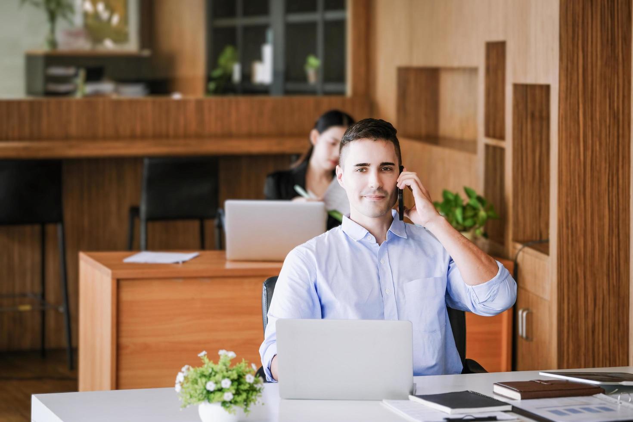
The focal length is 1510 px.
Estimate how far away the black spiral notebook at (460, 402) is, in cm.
301.3
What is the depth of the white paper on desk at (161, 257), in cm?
614.4
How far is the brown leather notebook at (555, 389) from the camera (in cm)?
316.5
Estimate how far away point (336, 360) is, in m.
3.04
